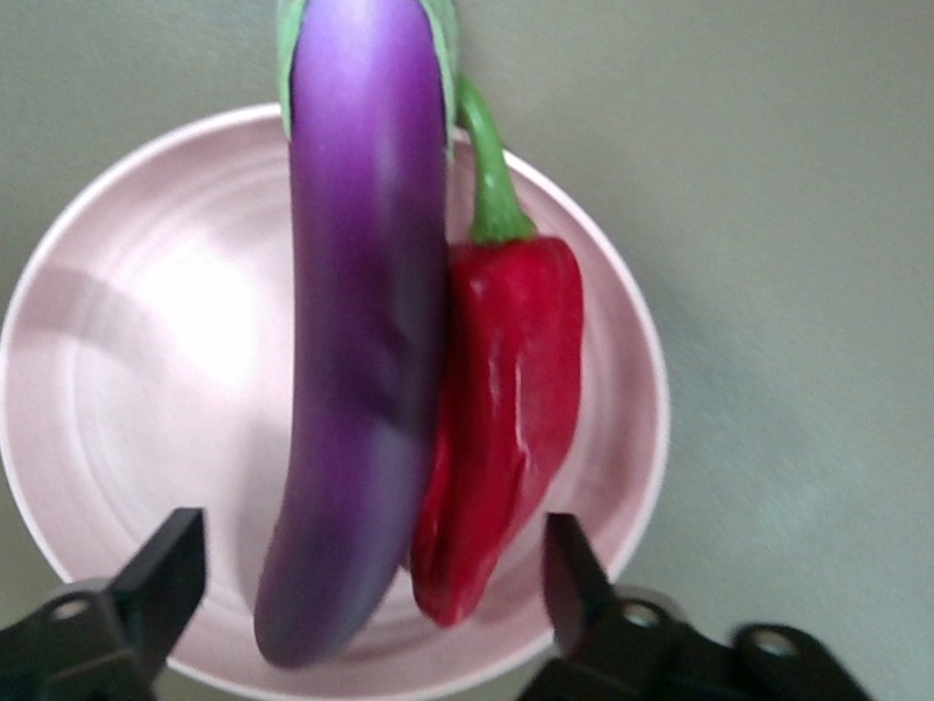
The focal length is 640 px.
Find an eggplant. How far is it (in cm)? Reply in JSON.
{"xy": [367, 115], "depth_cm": 12.6}
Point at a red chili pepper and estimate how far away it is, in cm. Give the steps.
Position in the image: (516, 295)
Endpoints: (446, 350), (580, 363)
Apparent size = sqrt((580 - 446)^2 + (363 - 350)^2) = 135 px
Physical size ≈ 3.6 cm
Depth = focal length * physical size / apparent size = 640 * 3.6 / 135 = 17.1 cm
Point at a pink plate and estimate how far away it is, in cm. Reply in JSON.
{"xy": [145, 372], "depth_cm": 20.4}
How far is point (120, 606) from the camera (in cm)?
11.5
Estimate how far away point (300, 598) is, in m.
0.182
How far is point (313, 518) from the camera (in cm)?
16.9
